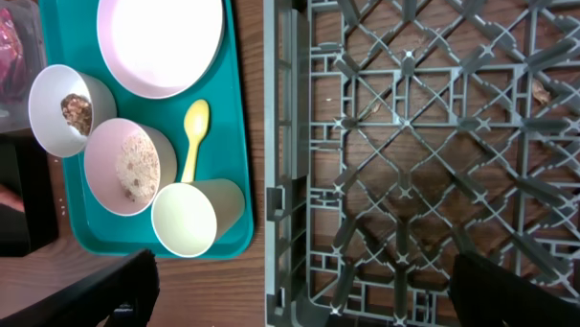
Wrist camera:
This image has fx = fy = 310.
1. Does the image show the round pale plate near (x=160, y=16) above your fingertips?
yes
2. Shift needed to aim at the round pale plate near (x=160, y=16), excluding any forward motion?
left 18.5 centimetres, then up 6.6 centimetres
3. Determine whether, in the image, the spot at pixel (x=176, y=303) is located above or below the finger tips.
below
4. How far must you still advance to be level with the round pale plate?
35.6 centimetres
